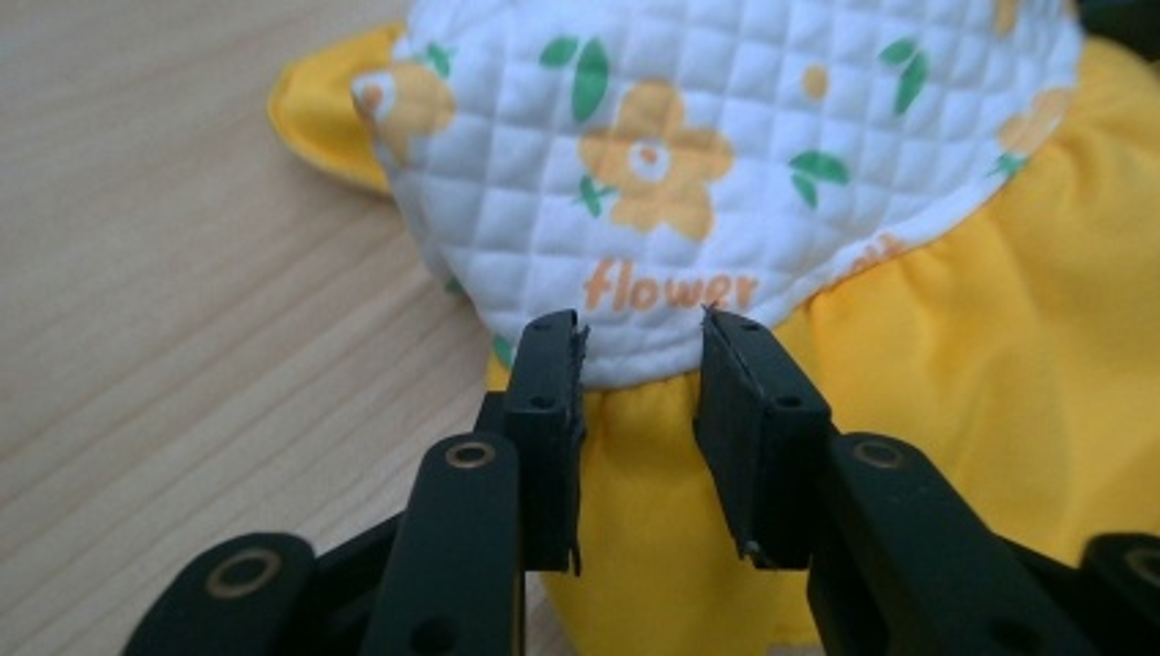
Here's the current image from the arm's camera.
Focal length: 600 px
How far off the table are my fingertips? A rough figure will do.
Approximately 2 centimetres.
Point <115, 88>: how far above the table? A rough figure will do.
Approximately 0 centimetres.
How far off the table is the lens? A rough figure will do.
Approximately 13 centimetres.
